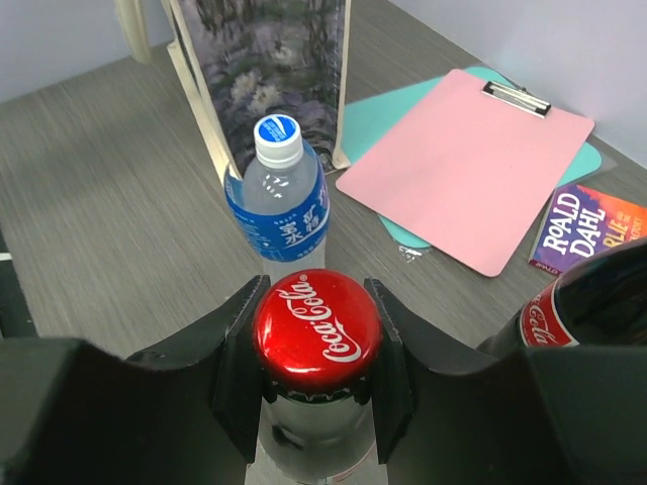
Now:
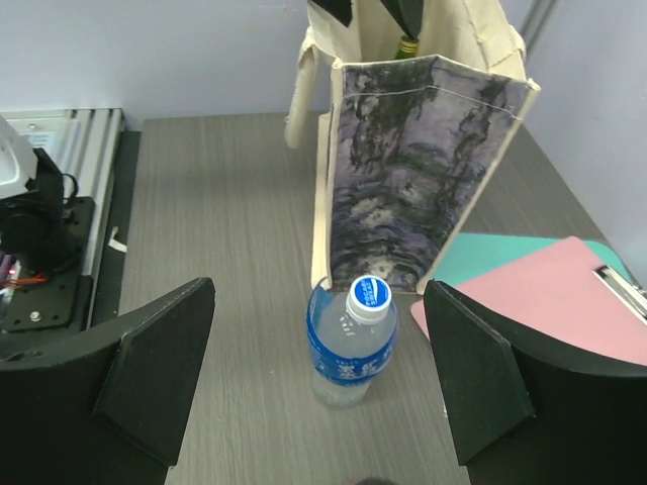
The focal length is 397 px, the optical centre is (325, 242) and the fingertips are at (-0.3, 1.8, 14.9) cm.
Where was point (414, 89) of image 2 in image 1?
out of view
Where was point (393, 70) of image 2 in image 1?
out of view
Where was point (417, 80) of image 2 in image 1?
out of view
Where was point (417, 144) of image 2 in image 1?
out of view
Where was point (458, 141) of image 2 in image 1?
out of view
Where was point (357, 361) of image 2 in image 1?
[295, 212]
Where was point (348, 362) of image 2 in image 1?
[286, 218]
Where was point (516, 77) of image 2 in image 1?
out of view
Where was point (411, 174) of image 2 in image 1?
[275, 28]
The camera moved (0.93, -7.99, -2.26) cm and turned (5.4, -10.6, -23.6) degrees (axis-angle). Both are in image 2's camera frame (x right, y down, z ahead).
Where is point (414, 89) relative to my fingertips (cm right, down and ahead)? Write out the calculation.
Match in image 1: out of view, so can't triangulate
Depth by eye: about 30.2 cm
Right of the camera = (x - centre x) * depth / focal length = (414 - 325) * 30.2 / 397 = 6.8 cm
Down from the camera = (y - centre y) * depth / focal length = (89 - 242) * 30.2 / 397 = -11.6 cm
Offset = (right, down, depth) - fingertips = (6.8, -11.6, 30.2) - (-0.3, 1.8, 14.9) = (7.1, -13.4, 15.3) cm
Between the fingers? no
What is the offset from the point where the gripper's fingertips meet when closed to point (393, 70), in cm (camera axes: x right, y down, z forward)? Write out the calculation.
Match in image 1: out of view, so can't triangulate
Depth by eye: about 28.1 cm
Right of the camera: about 4.9 cm
Down from the camera: about -12.3 cm
Offset = (right, down, depth) - fingertips = (4.9, -12.3, 28.1) - (-0.3, 1.8, 14.9) = (5.2, -14.1, 13.2) cm
Between the fingers? no
